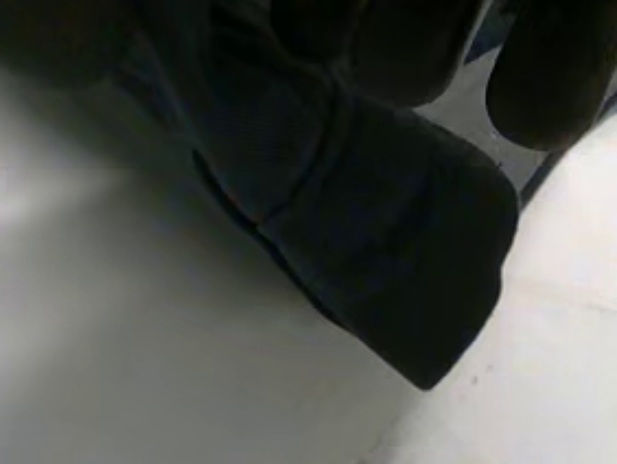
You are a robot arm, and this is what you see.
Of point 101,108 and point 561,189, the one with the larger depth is point 561,189.
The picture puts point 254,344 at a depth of 177 millimetres.
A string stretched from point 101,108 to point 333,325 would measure 74 millimetres.
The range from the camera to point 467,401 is 192 millimetres.
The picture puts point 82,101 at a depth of 200 millimetres.
